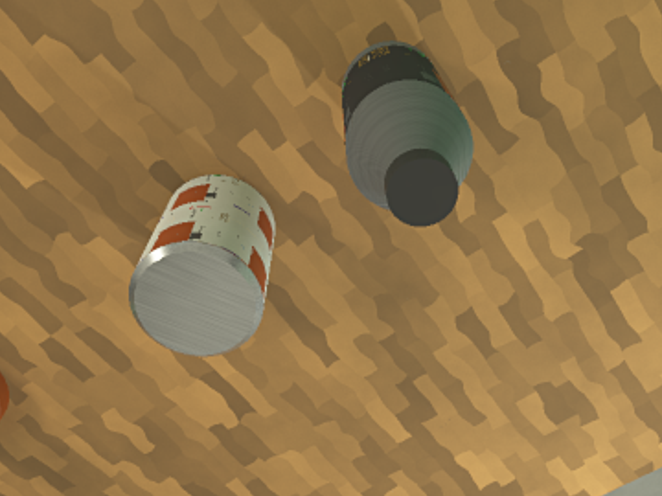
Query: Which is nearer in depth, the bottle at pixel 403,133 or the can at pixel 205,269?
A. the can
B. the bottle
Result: B
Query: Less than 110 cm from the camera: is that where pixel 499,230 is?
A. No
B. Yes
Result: B
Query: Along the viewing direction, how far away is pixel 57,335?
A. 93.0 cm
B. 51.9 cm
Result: B
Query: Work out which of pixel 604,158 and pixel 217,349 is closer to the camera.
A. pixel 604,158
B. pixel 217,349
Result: B
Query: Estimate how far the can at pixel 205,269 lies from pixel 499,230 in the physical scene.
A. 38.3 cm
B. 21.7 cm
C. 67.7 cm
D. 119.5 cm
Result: B
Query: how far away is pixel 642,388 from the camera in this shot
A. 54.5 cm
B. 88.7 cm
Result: A
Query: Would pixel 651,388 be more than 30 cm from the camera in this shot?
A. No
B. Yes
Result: B
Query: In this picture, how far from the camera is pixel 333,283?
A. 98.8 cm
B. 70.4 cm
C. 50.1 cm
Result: C
